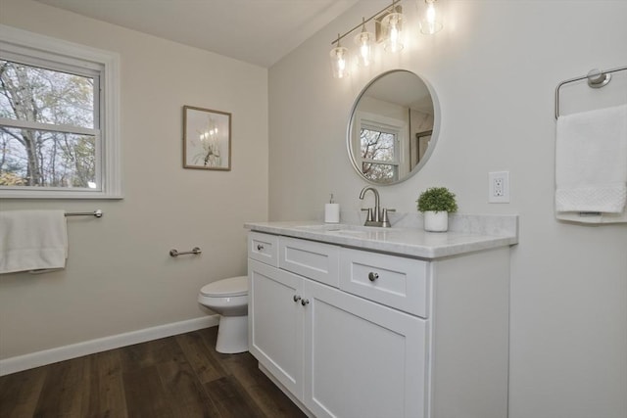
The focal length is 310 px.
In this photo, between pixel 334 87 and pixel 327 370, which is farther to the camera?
pixel 334 87

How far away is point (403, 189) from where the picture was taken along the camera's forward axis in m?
1.62

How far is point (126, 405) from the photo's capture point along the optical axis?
61.3 inches

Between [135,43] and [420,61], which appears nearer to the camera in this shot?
[420,61]

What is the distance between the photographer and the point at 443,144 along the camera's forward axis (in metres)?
1.44

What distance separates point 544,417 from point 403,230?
86 centimetres

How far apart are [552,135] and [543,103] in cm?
12

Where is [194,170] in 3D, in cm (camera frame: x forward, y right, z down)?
(250, -96, -31)

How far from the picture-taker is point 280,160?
2684 millimetres

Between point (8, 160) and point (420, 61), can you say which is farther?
point (8, 160)

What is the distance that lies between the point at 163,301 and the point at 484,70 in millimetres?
2532

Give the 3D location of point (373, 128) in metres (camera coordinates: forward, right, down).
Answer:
(1.80, 0.35, -0.47)

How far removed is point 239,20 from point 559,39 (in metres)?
1.84

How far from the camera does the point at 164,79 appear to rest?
235 centimetres

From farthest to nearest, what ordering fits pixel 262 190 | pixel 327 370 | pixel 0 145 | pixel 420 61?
pixel 262 190
pixel 0 145
pixel 420 61
pixel 327 370

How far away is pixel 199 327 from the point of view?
2520 mm

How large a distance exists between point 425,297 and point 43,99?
2.56 metres

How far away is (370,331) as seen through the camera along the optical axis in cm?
108

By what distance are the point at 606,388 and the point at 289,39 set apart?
257cm

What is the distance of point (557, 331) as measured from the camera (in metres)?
1.09

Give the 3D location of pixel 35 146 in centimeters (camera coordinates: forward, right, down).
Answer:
(198, -179, -40)

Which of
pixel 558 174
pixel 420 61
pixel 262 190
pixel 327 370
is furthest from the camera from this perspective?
pixel 262 190

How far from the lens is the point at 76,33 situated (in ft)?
6.68
